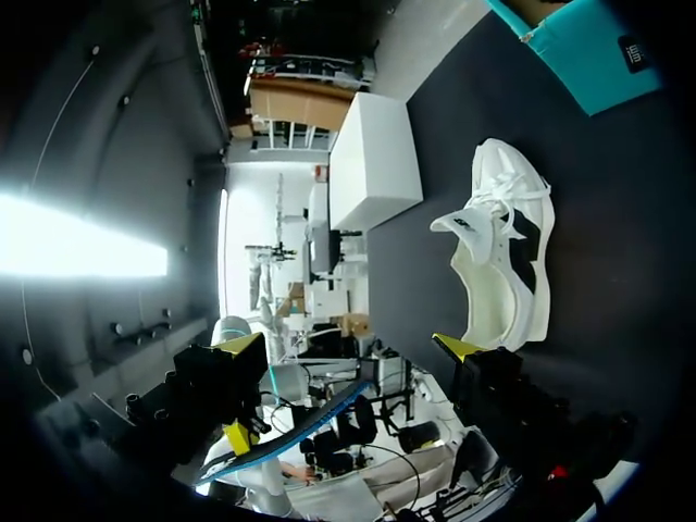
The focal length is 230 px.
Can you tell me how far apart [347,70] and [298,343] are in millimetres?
4841

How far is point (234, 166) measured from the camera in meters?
4.36

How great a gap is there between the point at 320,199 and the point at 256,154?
3.71m

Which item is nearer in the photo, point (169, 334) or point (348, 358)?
point (348, 358)

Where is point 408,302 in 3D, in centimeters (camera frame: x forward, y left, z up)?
(58.4, -15.3, -12.2)

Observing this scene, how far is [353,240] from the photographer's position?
2.12m

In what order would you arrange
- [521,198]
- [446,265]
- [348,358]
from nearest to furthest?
[521,198] → [446,265] → [348,358]

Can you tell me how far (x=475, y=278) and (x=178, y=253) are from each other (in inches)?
186.72

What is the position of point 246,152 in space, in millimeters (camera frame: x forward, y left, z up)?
(4405, 2310, 2315)

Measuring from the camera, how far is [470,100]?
0.31m

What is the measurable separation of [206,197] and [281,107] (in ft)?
8.21

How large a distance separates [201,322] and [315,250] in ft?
11.31

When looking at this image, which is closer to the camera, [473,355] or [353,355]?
[473,355]

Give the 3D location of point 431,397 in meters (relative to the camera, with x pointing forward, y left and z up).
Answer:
(1.563, -0.674, -1.169)

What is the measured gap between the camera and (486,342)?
0.705ft

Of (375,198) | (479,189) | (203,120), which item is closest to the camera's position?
(479,189)

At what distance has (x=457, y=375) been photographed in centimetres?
7.7

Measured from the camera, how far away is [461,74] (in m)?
0.31

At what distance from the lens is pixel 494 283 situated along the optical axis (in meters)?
0.26

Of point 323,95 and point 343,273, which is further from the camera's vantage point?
point 343,273

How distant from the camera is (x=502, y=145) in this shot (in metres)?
0.23

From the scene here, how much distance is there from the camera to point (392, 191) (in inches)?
18.72

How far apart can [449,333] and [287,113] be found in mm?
3659
